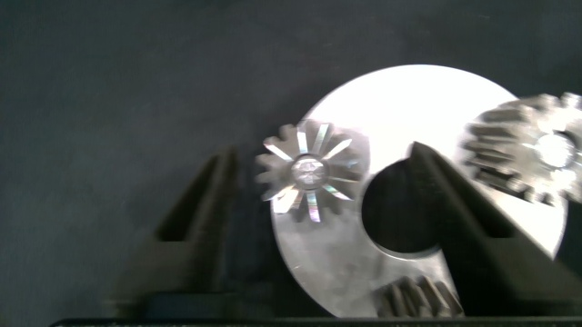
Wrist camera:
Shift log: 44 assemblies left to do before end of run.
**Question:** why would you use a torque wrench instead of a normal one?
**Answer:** It lets you tighten a fastener to a set torque so it isn't too loose or too tight.

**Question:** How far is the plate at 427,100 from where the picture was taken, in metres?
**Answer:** The plate at 427,100 has a depth from the camera of 0.133 m.

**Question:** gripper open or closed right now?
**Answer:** open, fingers apart

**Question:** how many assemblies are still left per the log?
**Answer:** There are 44 assemblies left to do.

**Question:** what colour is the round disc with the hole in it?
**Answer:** silver

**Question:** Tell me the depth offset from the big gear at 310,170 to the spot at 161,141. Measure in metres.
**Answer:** The depth gap between the big gear at 310,170 and the farther spot at 161,141 is 0.037 m.

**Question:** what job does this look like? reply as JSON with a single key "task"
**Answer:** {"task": "gear assembly or handling"}

